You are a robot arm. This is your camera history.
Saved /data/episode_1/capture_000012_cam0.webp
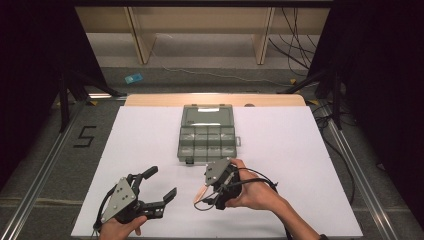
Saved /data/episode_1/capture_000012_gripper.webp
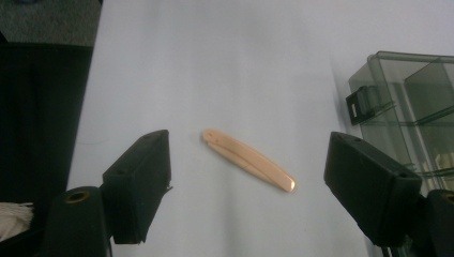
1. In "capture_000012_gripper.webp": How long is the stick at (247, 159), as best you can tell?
8.1 cm.
